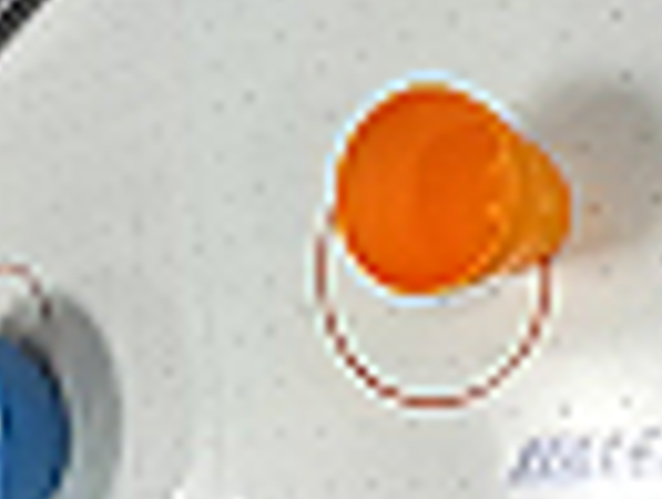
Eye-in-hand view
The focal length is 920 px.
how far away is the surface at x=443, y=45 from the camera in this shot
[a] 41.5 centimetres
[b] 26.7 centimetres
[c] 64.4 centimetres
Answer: a
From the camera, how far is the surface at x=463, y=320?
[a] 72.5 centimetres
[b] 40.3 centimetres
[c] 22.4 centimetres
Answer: b
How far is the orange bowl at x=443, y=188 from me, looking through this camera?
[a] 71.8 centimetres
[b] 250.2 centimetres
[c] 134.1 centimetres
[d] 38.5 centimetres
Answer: d
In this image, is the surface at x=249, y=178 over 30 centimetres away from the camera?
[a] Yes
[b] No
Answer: a
